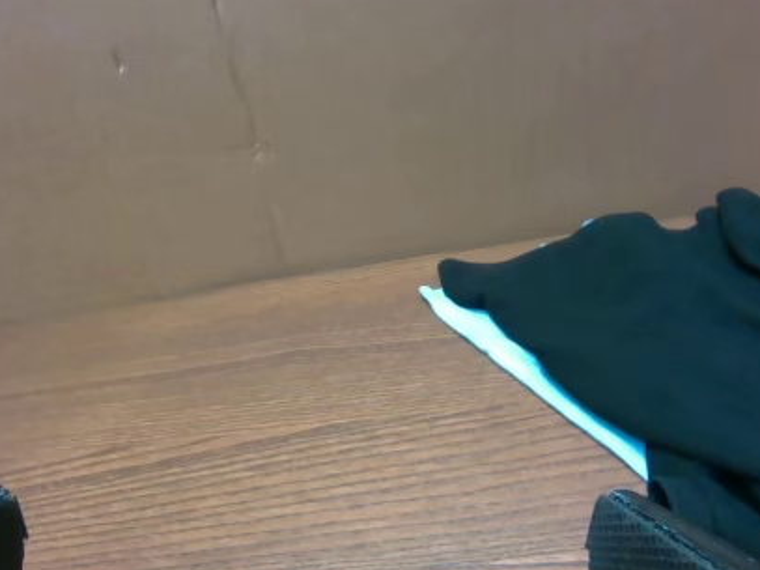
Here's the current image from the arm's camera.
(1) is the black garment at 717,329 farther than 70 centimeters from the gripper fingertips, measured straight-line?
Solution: no
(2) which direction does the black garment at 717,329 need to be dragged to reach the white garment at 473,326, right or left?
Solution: left
